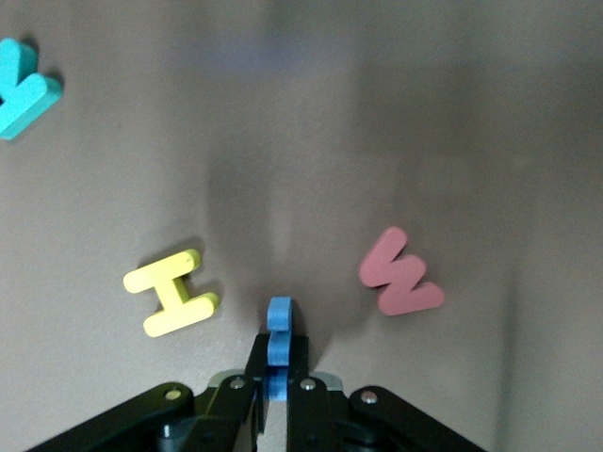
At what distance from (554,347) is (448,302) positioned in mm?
47

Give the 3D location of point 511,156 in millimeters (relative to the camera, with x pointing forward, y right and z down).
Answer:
(141, 80, -28)

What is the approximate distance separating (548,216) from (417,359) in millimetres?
78

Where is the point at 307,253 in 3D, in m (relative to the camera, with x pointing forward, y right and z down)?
(0.151, 0.001, 0.010)

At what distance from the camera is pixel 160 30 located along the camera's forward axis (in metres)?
0.143

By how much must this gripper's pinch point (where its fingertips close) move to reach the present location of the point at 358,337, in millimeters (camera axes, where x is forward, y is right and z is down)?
(-11, 33, -17)

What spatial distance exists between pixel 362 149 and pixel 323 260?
0.155 feet

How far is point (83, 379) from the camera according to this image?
16.5 centimetres

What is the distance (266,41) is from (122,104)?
64 millimetres

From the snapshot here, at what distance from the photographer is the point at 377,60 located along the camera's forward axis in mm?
139

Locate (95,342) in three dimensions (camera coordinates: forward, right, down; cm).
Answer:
(16.2, -9.3, 5.0)

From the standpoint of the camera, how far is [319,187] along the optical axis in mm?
147

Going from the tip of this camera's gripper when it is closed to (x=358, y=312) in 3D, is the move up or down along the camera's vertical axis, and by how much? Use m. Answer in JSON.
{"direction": "up", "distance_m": 0.028}

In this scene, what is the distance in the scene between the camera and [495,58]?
0.448 feet

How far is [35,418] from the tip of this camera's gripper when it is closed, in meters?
0.117

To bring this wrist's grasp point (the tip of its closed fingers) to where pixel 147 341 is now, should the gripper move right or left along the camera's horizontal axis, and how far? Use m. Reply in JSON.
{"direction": "left", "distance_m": 0.059}

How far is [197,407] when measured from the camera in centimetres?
11.2

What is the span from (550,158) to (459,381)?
0.319ft

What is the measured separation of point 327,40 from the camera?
0.458ft

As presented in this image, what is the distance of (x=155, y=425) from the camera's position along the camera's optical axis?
10.0cm

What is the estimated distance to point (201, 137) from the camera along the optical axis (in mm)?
148
